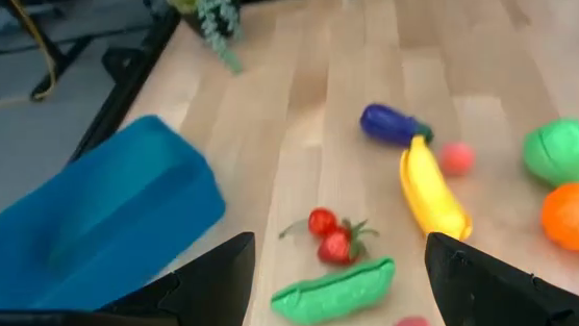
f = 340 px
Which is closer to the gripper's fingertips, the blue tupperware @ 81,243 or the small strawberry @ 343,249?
the small strawberry
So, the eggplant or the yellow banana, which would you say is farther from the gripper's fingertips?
the eggplant
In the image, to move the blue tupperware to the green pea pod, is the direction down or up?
down
